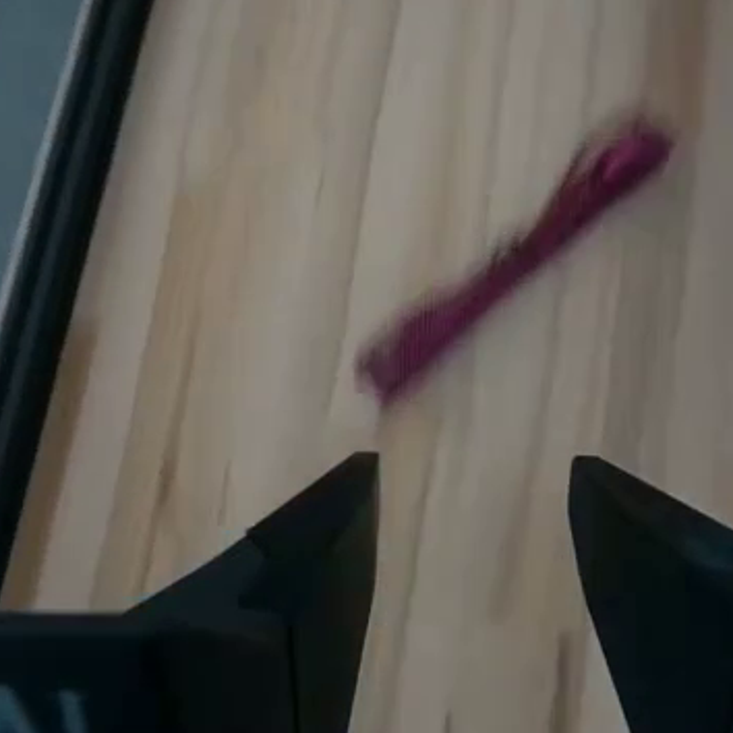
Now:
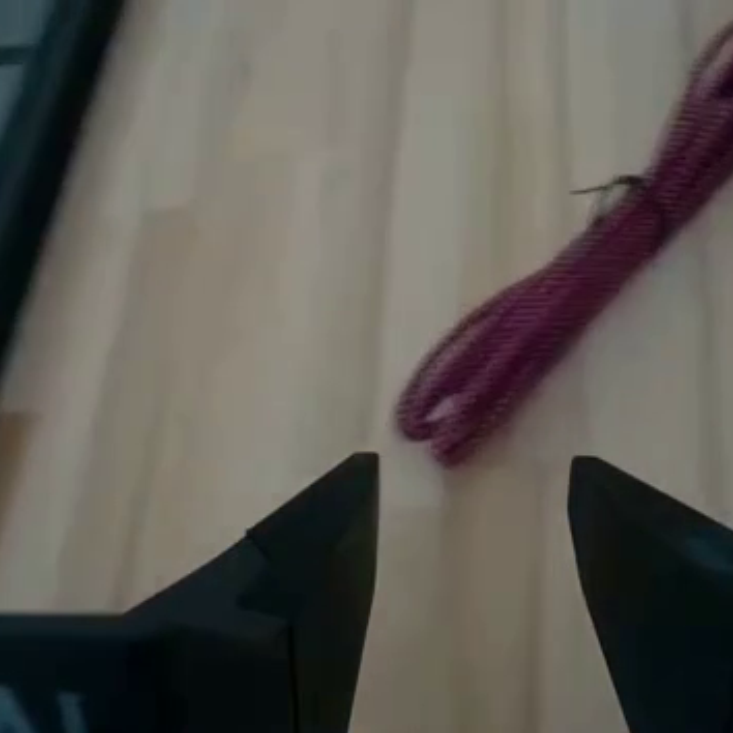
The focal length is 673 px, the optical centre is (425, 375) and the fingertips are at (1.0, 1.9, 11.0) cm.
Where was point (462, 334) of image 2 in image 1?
[407, 325]
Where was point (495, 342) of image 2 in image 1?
[425, 333]
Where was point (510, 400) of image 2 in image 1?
[429, 364]
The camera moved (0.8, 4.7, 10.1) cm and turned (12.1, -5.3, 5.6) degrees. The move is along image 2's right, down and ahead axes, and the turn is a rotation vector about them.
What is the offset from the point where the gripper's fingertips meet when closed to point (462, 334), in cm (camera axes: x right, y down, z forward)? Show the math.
In image 1: (407, 325)
Lens distortion: small
With the camera's turn undone = (407, 325) rotated by (-12.1, 5.3, -5.6) degrees = (472, 467)
Parallax in y = 467 - 334 = 133 px
Pixels from centre = 467 - 375 = 92 px
Depth = (focal length · move down - pixels from centre · move ahead) / parallax = (673 · 4.7 - 92 · 10.1) / 133 = (3163.1 - 929.2) / 133 = 2233.9 / 133 = 16.8 cm
Right of the camera = (x - centre x) · depth / focal length = (462 - 425) · 16.8 / 673 = 0.9 cm
Down from the camera = (y - centre y) · depth / focal length = (334 - 375) · 16.8 / 673 = -1.0 cm
From the fingertips = (right, down, depth) - fingertips = (0.9, -1.0, 16.8) - (1.0, 1.9, 11.0) = (-0.1, -2.9, 5.8) cm
Between the fingers? no
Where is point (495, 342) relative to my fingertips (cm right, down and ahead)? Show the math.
In image 1: (425, 333)
Lens distortion: small
With the camera's turn undone = (425, 333) rotated by (-12.1, 5.3, -5.6) degrees = (491, 473)
Parallax in y = 473 - 342 = 131 px
Pixels from centre = 473 - 375 = 98 px
Depth = (focal length · move down - pixels from centre · move ahead) / parallax = (673 · 4.7 - 98 · 10.1) / 131 = (3163.1 - 989.8) / 131 = 2173.3 / 131 = 16.6 cm
Right of the camera = (x - centre x) · depth / focal length = (495 - 425) · 16.6 / 673 = 1.7 cm
Down from the camera = (y - centre y) · depth / focal length = (342 - 375) · 16.6 / 673 = -0.8 cm
From the fingertips = (right, down, depth) - fingertips = (1.7, -0.8, 16.6) - (1.0, 1.9, 11.0) = (0.7, -2.7, 5.6) cm
Between the fingers? no
